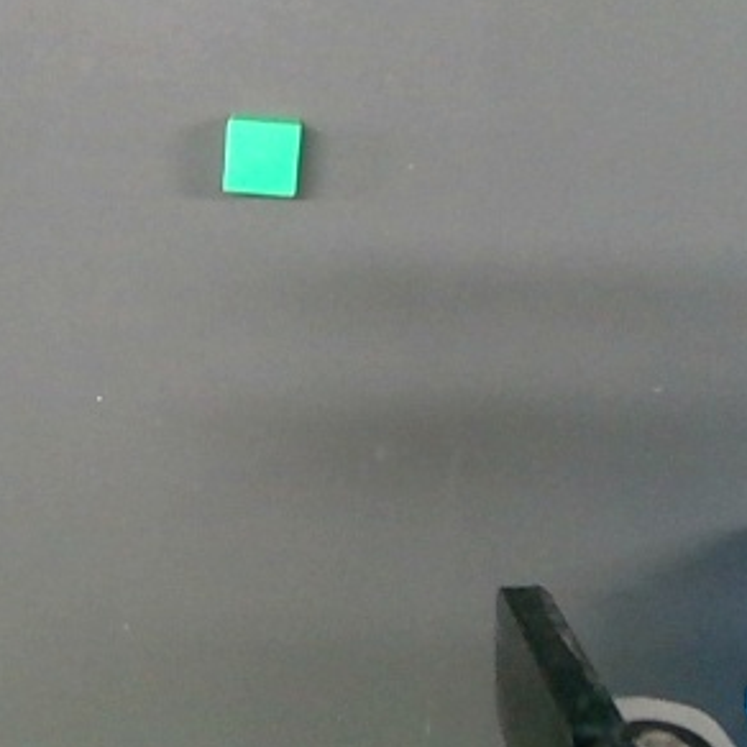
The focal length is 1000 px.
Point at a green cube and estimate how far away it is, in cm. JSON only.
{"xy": [262, 144], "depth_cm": 49.2}
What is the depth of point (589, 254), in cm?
52.5
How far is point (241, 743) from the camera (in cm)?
59.8
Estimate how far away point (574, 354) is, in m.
0.538
